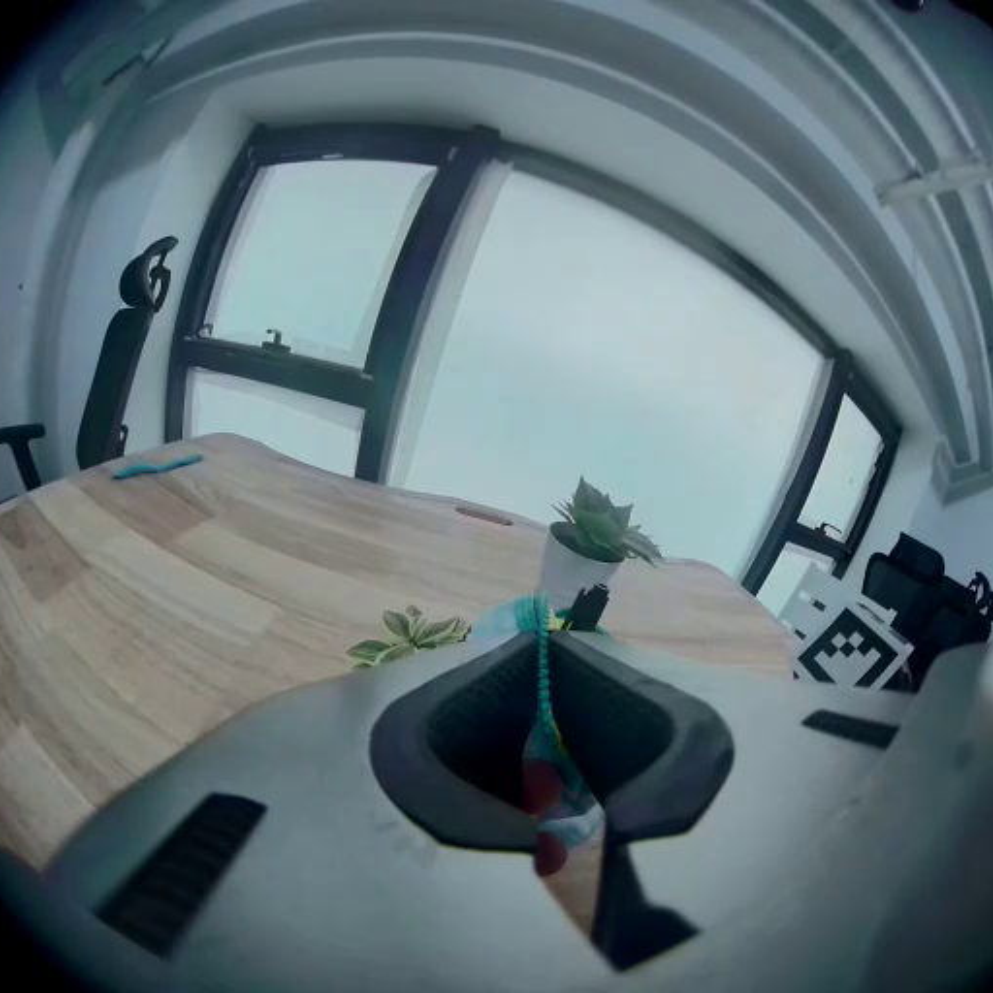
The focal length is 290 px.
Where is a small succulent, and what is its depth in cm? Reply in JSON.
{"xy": [596, 528], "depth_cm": 35.4}
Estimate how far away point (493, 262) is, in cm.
75.6
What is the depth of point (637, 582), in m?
0.531
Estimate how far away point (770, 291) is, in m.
0.801
